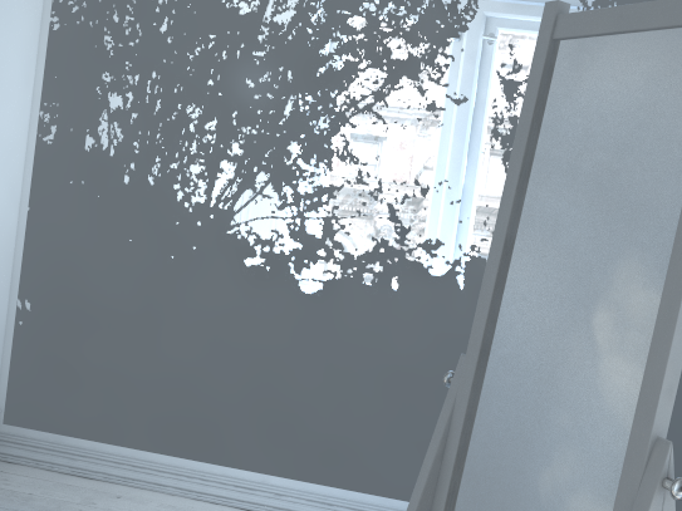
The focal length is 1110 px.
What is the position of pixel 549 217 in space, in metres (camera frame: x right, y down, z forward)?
(0.32, -0.06, 1.70)

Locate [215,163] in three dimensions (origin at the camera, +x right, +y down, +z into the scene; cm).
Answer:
(-37, -27, 327)

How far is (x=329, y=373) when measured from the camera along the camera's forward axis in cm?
322

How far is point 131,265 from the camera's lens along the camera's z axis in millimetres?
3342

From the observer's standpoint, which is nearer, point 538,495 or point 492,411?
point 538,495

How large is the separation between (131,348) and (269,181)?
658mm

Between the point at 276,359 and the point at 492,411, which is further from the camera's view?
the point at 276,359

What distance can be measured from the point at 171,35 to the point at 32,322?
97cm

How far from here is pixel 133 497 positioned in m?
3.77

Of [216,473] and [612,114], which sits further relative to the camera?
[216,473]

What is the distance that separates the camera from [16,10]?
12.4 feet

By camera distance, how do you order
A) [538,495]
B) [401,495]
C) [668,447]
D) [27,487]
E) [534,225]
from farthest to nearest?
[27,487] → [401,495] → [534,225] → [538,495] → [668,447]

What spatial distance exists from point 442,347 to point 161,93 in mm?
1112

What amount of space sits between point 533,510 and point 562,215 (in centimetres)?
44

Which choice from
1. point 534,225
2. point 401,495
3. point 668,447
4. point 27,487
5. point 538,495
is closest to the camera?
point 668,447

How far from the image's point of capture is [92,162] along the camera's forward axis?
3.36 meters

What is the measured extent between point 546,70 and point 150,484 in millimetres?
2565

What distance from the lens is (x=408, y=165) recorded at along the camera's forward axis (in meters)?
3.79

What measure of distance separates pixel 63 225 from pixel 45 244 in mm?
82

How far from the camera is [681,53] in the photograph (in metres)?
1.48

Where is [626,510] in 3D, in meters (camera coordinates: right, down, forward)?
(0.36, 0.32, 1.40)

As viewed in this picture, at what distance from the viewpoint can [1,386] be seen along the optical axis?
404 centimetres

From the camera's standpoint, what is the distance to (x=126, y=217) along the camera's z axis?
11.0 feet
